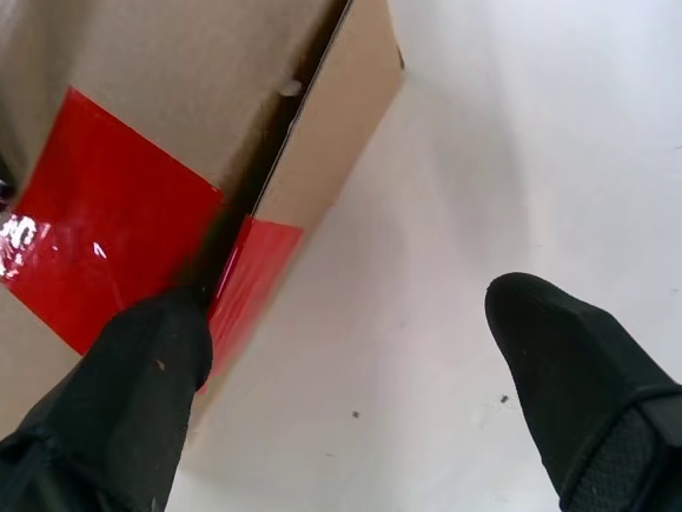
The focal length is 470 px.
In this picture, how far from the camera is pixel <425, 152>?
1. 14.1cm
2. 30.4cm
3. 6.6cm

1

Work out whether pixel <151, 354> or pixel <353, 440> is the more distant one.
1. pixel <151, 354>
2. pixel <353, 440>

2

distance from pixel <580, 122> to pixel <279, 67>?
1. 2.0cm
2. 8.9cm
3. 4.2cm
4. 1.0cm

2

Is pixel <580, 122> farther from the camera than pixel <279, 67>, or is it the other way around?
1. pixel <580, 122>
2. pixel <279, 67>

1

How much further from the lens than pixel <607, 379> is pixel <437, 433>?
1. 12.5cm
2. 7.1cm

2

